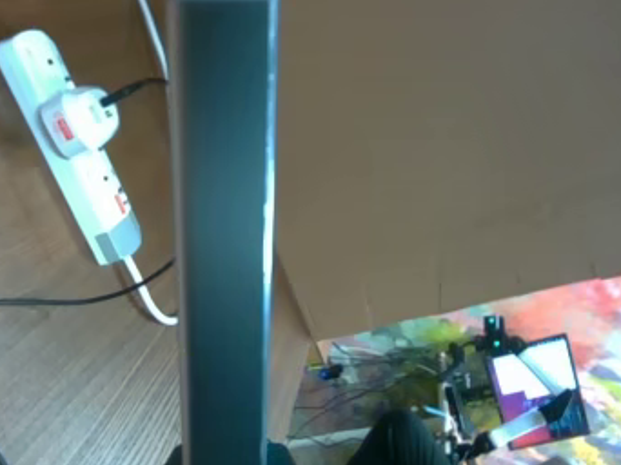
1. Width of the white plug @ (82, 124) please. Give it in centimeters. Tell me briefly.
Side to side, the width of the white plug @ (82, 124) is about 5.4 cm.
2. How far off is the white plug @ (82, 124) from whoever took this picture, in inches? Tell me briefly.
Looking through the camera, the white plug @ (82, 124) is about 18.3 in away.
